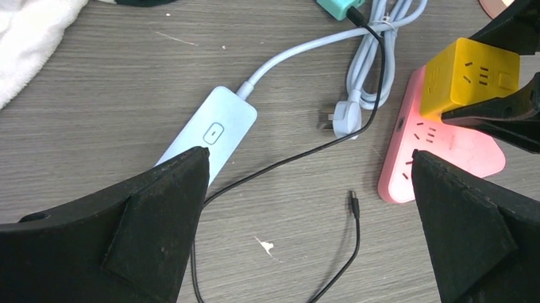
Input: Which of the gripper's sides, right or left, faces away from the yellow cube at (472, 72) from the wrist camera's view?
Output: left
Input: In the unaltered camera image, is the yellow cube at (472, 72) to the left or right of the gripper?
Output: right
